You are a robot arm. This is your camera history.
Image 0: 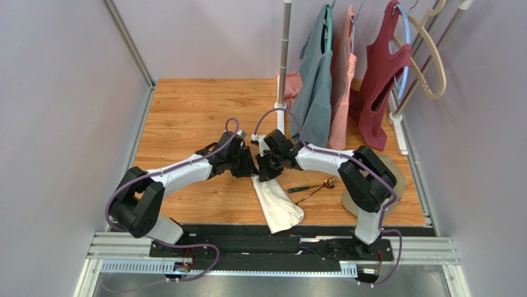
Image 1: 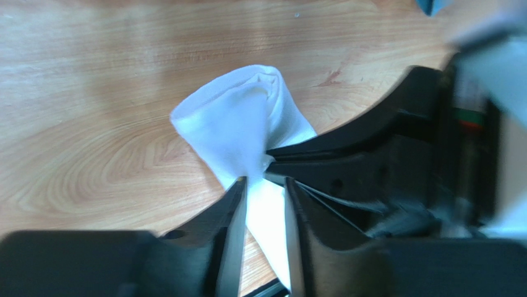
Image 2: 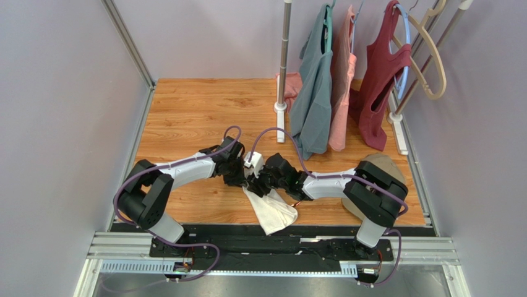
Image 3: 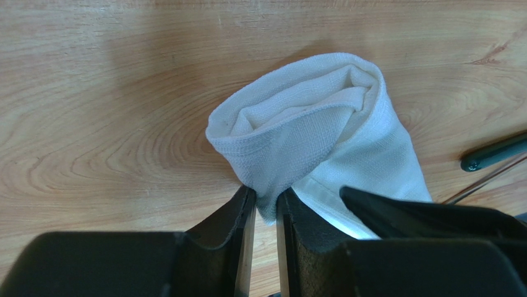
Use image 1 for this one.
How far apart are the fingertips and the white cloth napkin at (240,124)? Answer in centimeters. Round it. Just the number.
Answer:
4
